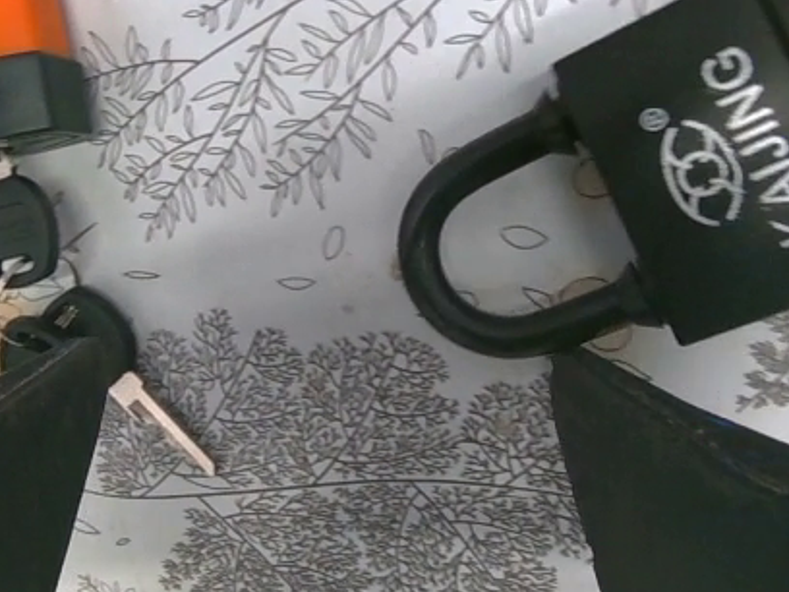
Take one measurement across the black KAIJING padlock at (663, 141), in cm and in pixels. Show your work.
Physical size ≈ 5.0 cm
Edge pixels: (610, 35), (753, 320)
Apparent size = √((753 - 610)² + (320 - 35)²) = 319 px
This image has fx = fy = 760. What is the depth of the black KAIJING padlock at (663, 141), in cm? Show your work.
Depth = focal length · physical size / apparent size = 760 · 5.0 / 319 = 11.9 cm
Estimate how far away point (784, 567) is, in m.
0.073
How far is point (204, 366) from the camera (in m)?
0.173
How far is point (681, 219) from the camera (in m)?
0.118
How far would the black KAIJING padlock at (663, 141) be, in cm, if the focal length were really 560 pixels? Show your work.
Depth = focal length · physical size / apparent size = 560 · 5.0 / 319 = 8.8 cm
